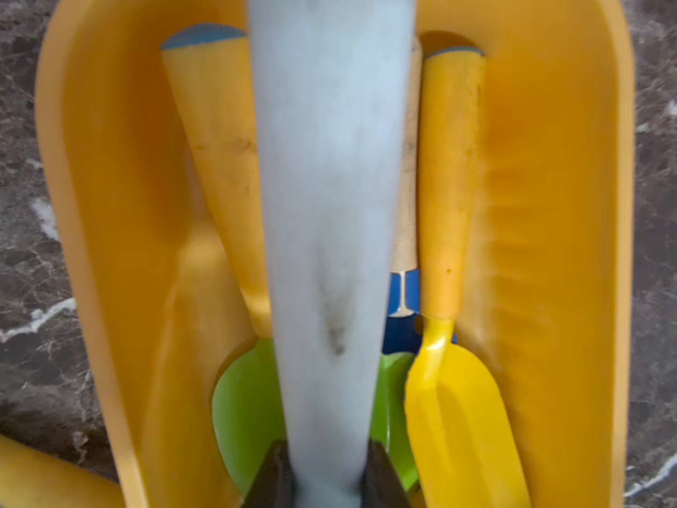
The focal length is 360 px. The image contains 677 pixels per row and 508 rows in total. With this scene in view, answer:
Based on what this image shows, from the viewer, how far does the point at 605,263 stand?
11.7 cm

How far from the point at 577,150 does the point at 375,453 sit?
0.11 metres

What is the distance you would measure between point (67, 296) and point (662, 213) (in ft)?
0.98

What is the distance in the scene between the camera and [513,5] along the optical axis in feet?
0.36

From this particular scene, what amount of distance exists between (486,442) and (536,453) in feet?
0.07

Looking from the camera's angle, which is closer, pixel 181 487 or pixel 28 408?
pixel 181 487

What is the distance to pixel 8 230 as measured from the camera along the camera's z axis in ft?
0.47

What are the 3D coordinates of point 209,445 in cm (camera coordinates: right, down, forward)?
(-5.5, 7.5, 15.0)

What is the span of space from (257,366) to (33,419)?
4.11 inches

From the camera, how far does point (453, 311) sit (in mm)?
156

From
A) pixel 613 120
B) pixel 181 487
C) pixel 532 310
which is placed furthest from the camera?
pixel 532 310

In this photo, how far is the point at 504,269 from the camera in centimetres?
16.0

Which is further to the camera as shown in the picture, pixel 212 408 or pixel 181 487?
pixel 212 408

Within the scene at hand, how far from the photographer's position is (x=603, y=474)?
133mm

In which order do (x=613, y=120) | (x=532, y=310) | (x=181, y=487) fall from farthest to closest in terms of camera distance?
(x=532, y=310), (x=181, y=487), (x=613, y=120)

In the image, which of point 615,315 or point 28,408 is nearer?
point 615,315

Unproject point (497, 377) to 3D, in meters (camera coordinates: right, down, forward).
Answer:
(0.076, 0.055, 0.176)

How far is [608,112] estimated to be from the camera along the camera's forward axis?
107 mm

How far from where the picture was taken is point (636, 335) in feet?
0.70

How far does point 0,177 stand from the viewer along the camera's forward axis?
0.14 m

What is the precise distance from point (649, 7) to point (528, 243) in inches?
5.46

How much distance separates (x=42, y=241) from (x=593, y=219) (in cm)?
20.5

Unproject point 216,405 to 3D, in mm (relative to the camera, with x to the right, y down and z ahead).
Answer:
(-53, 61, 155)
